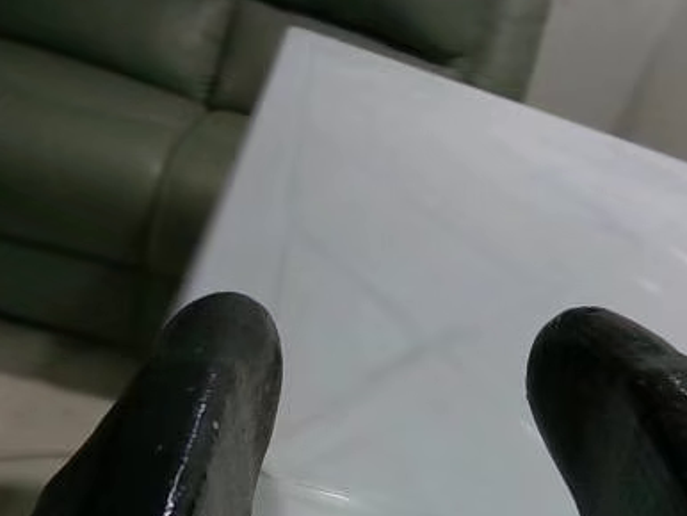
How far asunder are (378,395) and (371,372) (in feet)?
0.043

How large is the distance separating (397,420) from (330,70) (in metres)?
0.515

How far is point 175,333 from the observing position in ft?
0.283

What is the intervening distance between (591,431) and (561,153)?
2.310 ft

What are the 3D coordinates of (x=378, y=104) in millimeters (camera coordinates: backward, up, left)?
(-663, 140, -32)

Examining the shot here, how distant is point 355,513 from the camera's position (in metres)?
0.191

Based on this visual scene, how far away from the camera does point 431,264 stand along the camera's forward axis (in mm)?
366

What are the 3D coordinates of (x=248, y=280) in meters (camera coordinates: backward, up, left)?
(-0.287, -0.009, 0.037)

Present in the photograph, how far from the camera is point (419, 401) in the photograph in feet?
0.817

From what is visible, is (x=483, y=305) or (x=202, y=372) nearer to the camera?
(x=202, y=372)

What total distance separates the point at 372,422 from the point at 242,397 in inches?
6.26

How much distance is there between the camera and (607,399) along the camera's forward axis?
0.264 ft

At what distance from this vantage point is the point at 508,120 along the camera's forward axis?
0.781 meters

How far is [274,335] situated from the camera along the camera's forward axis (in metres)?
0.102

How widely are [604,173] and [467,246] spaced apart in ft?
1.270

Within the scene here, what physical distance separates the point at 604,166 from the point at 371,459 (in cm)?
63.2

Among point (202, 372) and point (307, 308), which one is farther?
point (307, 308)

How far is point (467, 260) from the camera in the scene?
389 millimetres

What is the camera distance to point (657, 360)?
7.8 cm

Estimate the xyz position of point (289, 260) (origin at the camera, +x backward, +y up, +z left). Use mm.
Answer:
(-315, -1, 23)

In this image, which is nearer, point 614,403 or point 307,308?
point 614,403
